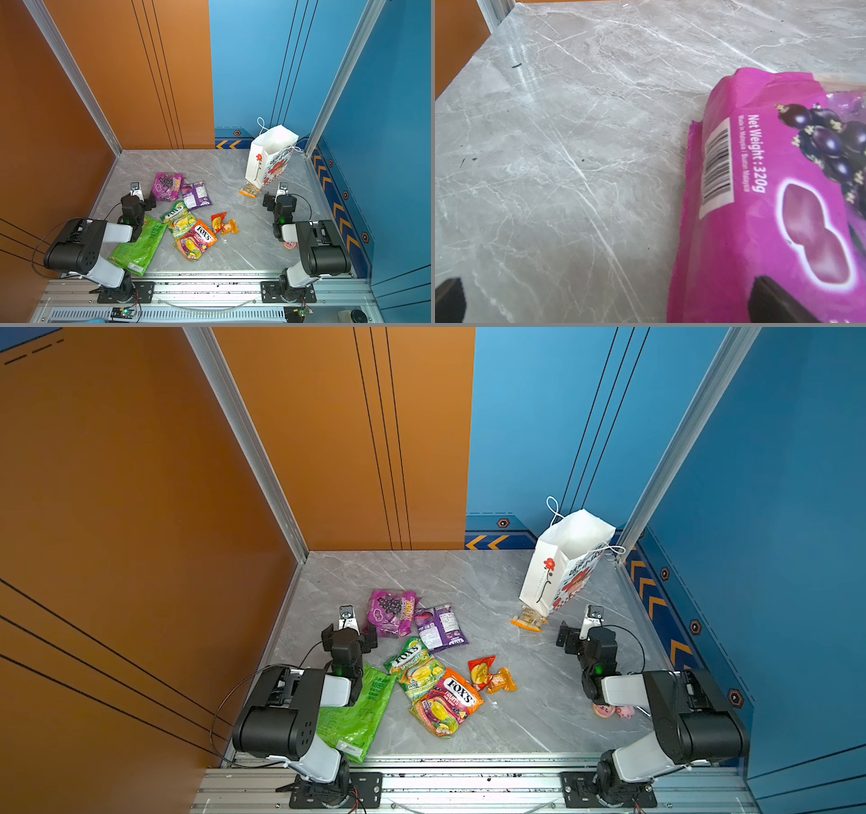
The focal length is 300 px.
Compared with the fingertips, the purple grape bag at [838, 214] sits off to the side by 9.5 cm to the right.
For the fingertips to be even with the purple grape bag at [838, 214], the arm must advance 3.0 cm.
